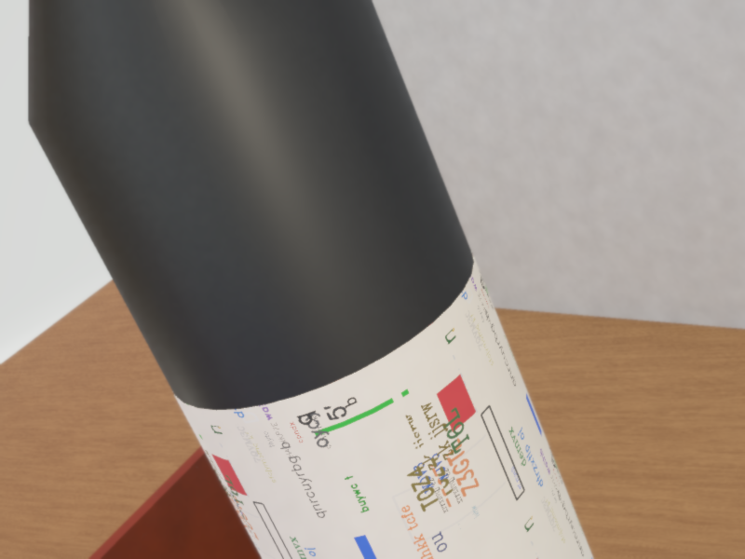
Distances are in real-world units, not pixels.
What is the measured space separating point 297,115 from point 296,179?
0.54 inches

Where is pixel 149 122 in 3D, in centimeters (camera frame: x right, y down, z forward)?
(-4.7, -3.3, 22.6)

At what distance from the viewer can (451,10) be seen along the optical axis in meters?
3.263

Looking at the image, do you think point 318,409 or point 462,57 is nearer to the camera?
point 318,409

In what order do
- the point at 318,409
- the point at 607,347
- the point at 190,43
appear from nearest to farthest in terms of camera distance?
the point at 190,43 < the point at 318,409 < the point at 607,347

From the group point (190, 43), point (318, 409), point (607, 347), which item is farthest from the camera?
point (607, 347)

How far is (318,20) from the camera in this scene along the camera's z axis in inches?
9.16

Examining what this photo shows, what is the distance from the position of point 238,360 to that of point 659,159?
2.905m

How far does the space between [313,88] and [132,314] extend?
0.077 metres

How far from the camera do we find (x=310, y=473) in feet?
0.851

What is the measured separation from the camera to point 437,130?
360.0 cm

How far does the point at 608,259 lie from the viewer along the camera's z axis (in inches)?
132.24

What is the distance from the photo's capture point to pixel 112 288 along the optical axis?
603.5 cm

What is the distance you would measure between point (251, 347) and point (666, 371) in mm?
2978

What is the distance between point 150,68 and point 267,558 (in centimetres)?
13.7

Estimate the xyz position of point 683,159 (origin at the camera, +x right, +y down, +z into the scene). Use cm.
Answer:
(85.2, -32.8, 295.3)

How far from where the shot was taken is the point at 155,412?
425.0 centimetres

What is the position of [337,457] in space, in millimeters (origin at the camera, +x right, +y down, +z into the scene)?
(-8, 43, 257)

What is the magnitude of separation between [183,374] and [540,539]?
0.104m

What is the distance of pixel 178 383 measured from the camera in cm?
26.7

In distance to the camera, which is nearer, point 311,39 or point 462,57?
point 311,39

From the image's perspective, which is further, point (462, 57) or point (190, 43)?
point (462, 57)

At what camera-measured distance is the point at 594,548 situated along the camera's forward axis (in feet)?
8.305
